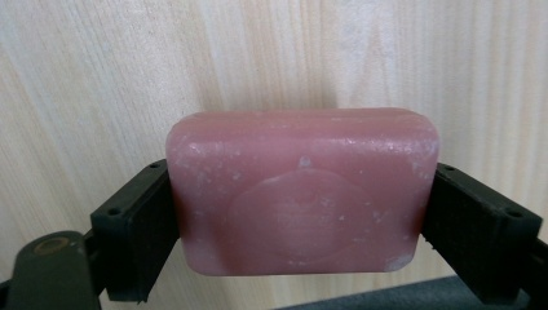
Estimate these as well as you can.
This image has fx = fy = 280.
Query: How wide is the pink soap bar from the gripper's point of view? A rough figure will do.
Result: About 5 cm
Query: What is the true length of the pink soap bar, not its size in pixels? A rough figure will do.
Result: About 7 cm
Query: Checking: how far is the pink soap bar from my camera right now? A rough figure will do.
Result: About 8 cm
